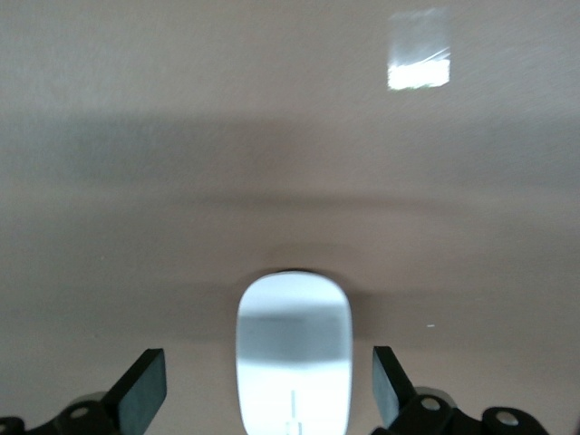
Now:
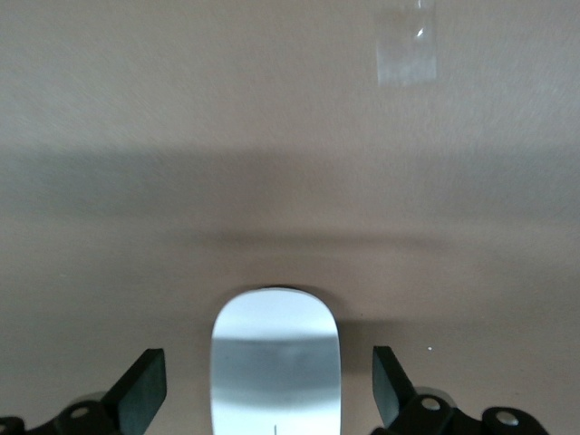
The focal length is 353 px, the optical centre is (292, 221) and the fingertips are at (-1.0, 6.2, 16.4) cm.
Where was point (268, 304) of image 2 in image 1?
[287, 285]
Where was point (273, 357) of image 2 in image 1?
[291, 331]
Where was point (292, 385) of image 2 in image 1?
[308, 355]
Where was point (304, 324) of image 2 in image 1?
[320, 301]
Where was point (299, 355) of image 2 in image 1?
[315, 329]
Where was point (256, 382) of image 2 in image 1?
[277, 353]
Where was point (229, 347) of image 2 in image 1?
[253, 323]
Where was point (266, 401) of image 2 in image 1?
[286, 368]
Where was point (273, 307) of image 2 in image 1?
[291, 287]
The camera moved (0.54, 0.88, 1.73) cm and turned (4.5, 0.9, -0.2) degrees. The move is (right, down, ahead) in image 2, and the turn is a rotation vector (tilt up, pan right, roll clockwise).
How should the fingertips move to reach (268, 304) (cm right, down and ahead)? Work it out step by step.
Same point in image 1: (287, 285)
Lens distortion: small
With the camera's turn undone = (287, 285) rotated by (-4.5, -0.9, 0.2) degrees = (281, 314)
Disparity in x = 281 − 268 = 13 px
Pixels from centre = 281 − 292 = -11 px
Depth = (focal length × move right − pixels from centre × move ahead) ÷ disparity = (353 × 0.54 − (-11) × 1.73) ÷ 13 = (190.62 − (-19.03)) ÷ 13 = 209.65 ÷ 13 = 16.1 cm
Right of the camera = (x − centre x) × depth ÷ focal length = (268 − 292) × 16.1 ÷ 353 = -1.1 cm
Down from the camera = (y − centre y) × depth ÷ focal length = (304 − 221) × 16.1 ÷ 353 = 3.8 cm
From the fingertips = (right, down, depth) − fingertips = (-1.1, 3.8, 16.1) − (-1.0, 6.2, 16.4) = (-0.1, -2.4, -0.3) cm
Between the fingers? no
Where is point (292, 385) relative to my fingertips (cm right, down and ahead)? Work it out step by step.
Same point in image 1: (308, 355)
Lens distortion: small, but the point shifts too little to triangulate reliably
Depth ≈ 15.9 cm
Right of the camera = (x − centre x) × depth ÷ focal length = (292 − 292) × 15.9 ÷ 353 = 0.0 cm
Down from the camera = (y − centre y) × depth ÷ focal length = (385 − 221) × 15.9 ÷ 353 = 7.4 cm
From the fingertips = (right, down, depth) − fingertips = (0.0, 7.4, 15.9) − (-1.0, 6.2, 16.4) = (1.0, 1.2, -0.5) cm
Between the fingers? maybe
